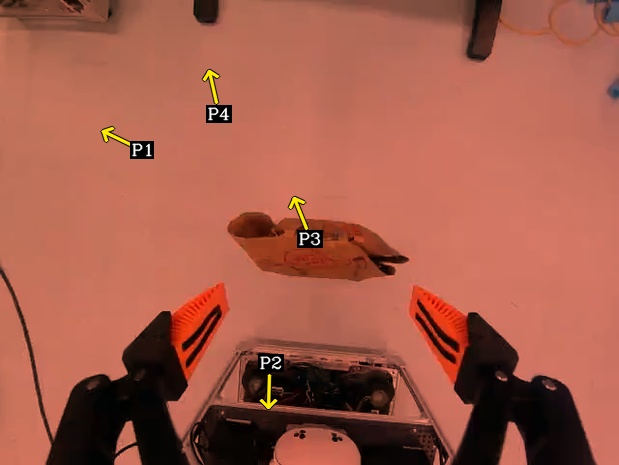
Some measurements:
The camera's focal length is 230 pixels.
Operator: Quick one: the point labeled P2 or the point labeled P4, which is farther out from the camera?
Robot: the point labeled P4
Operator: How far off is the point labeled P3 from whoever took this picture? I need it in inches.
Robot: approx. 30.7 inches
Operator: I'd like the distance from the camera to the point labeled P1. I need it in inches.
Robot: approx. 29.7 inches
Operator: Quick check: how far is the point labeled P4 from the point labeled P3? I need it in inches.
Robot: approx. 19.0 inches
